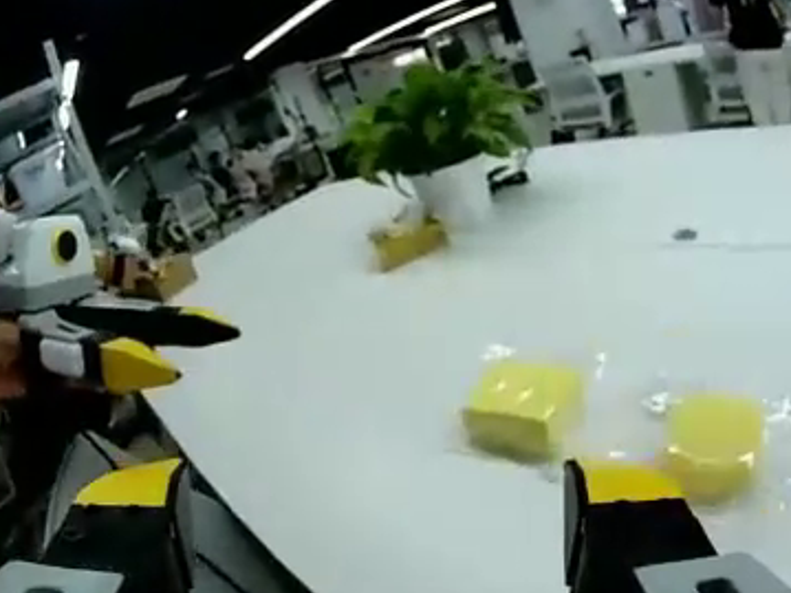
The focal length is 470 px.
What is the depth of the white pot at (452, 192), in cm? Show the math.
Physical size ≈ 12.4 cm
Edge pixels: (426, 208), (487, 187)
Size in pixels = √((487 − 426)² + (208 − 187)²) = 65 px
Distance = focal length × physical size ÷ size in pixels = 470 × 12.4 ÷ 65 = 89.7 cm
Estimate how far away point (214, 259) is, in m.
1.539
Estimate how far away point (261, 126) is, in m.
5.510
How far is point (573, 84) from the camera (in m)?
3.105
